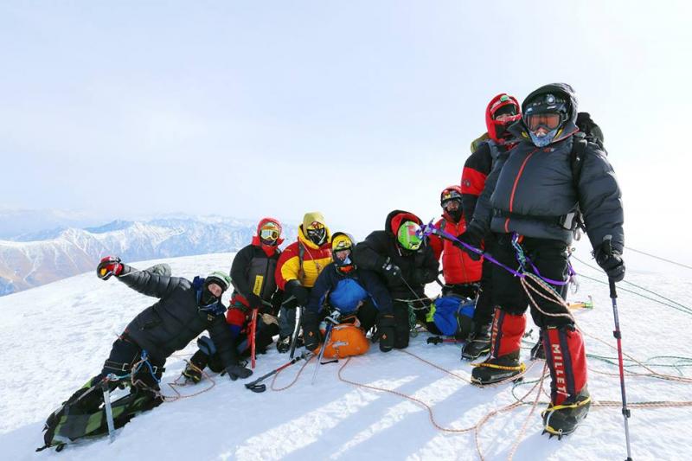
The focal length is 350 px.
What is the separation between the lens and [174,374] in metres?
4.64

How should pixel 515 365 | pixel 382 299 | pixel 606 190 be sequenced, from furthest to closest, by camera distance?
pixel 382 299
pixel 515 365
pixel 606 190

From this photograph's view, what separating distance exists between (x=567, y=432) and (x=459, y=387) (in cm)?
99

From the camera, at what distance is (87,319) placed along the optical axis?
25.0ft

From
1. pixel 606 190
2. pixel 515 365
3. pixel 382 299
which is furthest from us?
pixel 382 299

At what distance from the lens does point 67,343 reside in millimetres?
6301

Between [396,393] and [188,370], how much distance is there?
2.61 metres

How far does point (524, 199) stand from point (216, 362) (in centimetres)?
396

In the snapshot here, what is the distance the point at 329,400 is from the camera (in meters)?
3.31

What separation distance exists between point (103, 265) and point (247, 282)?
2069mm

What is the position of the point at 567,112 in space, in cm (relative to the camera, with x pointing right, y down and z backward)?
(165, -89, -259)

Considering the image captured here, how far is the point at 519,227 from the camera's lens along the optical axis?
9.02 ft

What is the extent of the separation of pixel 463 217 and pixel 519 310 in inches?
82.8

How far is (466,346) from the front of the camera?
4004 millimetres

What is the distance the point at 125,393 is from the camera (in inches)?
162

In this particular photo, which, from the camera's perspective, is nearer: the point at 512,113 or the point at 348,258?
the point at 512,113

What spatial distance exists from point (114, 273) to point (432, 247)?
13.0 feet

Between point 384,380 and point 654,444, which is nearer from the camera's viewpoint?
point 654,444

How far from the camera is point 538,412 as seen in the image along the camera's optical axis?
285 cm

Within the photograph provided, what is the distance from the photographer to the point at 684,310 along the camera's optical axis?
5.95 meters

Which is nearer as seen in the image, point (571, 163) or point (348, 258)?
point (571, 163)

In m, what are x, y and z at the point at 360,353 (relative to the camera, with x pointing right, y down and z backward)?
(0.18, 1.54, -4.36)

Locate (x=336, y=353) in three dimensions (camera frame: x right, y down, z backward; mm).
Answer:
(-113, 1525, -4309)
